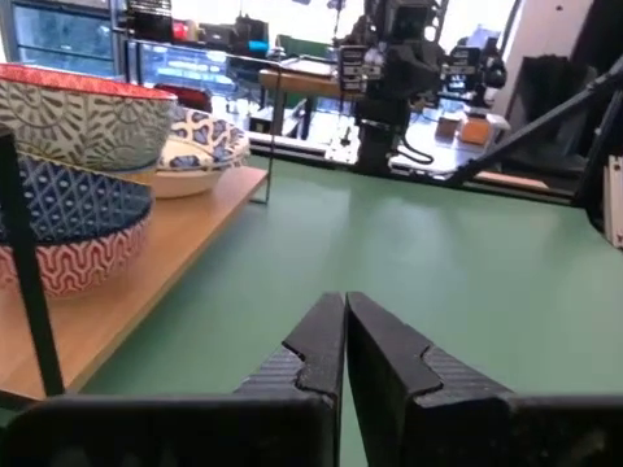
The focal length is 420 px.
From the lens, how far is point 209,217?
0.420 meters

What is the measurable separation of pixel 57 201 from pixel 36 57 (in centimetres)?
529.3

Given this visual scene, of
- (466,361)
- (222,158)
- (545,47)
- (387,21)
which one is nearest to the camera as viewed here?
(466,361)

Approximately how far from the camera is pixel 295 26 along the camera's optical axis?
158.05 inches

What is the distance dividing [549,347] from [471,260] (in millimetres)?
155

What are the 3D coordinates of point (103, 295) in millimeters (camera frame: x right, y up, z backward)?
(-141, -42, -280)

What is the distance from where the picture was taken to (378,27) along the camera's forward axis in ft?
1.913

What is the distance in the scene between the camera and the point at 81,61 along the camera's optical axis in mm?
4351

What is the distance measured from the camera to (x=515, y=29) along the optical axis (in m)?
3.823

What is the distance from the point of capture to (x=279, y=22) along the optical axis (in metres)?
4.045

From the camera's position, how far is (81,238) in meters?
0.236

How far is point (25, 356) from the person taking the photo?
0.737 ft

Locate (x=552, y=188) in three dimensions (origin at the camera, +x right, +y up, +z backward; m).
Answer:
(0.460, 0.086, -0.807)

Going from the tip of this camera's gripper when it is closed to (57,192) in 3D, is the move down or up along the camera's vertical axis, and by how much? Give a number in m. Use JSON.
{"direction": "up", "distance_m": 0.042}

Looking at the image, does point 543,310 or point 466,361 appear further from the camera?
point 543,310

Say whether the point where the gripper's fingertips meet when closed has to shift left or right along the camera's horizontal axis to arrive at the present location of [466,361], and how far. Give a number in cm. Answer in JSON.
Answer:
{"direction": "right", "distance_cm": 11.6}

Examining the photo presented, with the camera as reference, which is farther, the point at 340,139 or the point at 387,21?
the point at 340,139

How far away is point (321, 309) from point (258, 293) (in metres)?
0.293

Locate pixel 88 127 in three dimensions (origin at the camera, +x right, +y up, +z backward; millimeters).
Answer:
(-117, 55, -218)

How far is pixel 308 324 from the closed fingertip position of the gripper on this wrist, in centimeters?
2.7

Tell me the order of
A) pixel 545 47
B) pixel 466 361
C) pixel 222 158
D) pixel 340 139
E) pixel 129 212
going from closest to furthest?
pixel 129 212 → pixel 466 361 → pixel 222 158 → pixel 340 139 → pixel 545 47

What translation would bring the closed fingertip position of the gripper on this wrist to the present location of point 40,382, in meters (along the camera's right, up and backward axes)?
(-0.148, -0.056, -0.102)

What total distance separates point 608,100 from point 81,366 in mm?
791

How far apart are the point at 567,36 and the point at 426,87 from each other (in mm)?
4020

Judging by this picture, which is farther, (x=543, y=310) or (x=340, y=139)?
(x=340, y=139)

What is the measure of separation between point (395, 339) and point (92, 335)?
0.747ft

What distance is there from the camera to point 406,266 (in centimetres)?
47.2
